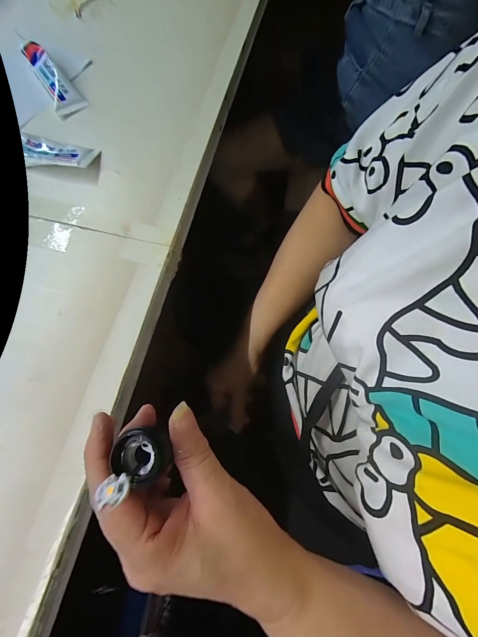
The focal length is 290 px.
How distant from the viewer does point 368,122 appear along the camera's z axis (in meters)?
0.27

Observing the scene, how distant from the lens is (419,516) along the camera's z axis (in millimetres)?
155

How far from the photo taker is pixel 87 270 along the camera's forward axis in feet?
0.93

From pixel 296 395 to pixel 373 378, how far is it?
0.11 metres

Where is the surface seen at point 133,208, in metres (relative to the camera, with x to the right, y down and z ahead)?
(-0.110, -0.115, 0.300)

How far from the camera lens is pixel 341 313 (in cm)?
21.8

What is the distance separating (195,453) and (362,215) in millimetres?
268

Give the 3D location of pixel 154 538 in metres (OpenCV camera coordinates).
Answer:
(-0.040, 0.104, 0.137)

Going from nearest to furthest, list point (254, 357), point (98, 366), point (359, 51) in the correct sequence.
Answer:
point (98, 366) < point (254, 357) < point (359, 51)

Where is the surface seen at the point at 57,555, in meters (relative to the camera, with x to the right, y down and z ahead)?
(-0.130, 0.170, 0.207)

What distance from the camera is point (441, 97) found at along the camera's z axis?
18.9cm

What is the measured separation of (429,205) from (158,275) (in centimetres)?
21.9

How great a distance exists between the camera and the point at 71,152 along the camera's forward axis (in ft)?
1.01

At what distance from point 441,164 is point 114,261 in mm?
275

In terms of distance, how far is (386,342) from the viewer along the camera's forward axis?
0.19m

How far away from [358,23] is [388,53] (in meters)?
0.08

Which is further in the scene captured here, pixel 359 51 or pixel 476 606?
pixel 359 51

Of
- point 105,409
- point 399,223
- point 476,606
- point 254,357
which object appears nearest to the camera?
point 476,606

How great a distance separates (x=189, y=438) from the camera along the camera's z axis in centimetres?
15.7

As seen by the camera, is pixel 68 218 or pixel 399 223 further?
pixel 68 218

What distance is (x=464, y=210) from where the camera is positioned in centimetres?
15.8

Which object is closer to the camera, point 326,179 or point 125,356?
point 125,356

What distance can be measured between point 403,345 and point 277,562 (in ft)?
0.47
